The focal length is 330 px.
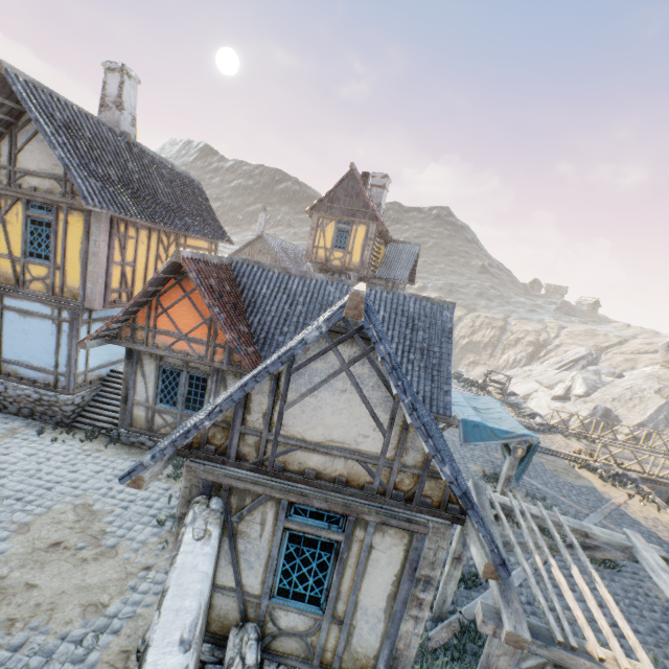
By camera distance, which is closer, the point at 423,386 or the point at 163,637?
the point at 163,637

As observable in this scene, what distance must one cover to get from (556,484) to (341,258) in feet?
51.6

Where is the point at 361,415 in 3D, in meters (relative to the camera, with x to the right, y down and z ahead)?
(0.39, 1.17, 4.84)

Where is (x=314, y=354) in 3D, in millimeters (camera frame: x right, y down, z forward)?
(-288, 288, 4723)

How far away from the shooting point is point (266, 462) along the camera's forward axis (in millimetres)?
5105

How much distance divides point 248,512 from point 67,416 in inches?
368

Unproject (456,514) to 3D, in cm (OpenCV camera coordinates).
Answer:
(179, 264, 491)

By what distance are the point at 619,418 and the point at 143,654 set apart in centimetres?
4649

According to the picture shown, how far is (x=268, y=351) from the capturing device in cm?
992

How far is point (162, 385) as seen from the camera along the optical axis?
34.1 feet

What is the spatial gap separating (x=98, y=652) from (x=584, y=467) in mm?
18930

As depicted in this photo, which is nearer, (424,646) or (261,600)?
(261,600)

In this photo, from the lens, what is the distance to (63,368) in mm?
10820

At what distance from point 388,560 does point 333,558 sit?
808mm

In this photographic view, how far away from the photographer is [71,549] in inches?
273

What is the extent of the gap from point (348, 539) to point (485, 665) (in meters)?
2.12

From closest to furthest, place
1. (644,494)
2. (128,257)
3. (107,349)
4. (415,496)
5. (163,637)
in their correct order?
(163,637)
(415,496)
(128,257)
(107,349)
(644,494)

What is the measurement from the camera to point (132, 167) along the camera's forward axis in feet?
40.1

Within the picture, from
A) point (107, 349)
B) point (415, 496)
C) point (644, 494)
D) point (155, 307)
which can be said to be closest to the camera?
point (415, 496)

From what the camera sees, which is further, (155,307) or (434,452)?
(155,307)

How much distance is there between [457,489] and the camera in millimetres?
4070

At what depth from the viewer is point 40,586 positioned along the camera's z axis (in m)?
6.11

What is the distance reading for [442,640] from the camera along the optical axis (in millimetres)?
6633
